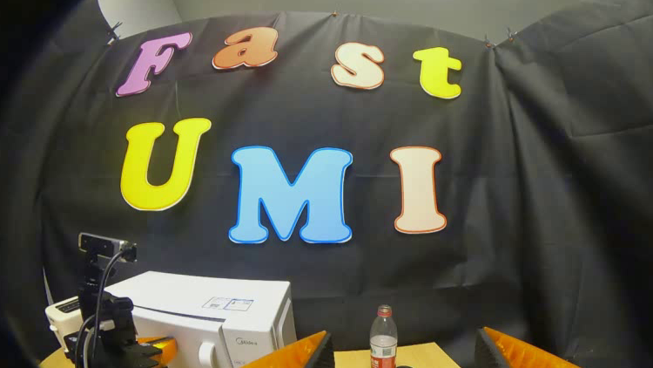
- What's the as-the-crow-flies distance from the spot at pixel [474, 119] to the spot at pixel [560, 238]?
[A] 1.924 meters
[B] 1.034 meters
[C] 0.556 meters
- C
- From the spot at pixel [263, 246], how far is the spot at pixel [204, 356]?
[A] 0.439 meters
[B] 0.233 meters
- A
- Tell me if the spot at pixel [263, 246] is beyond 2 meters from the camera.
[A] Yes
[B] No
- B
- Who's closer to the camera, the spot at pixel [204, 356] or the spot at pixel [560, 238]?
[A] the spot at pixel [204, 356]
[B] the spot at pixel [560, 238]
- A
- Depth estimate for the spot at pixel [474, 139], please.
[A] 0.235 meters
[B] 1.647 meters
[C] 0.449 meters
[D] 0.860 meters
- D
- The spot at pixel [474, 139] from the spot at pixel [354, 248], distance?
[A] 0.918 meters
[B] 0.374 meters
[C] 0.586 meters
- C
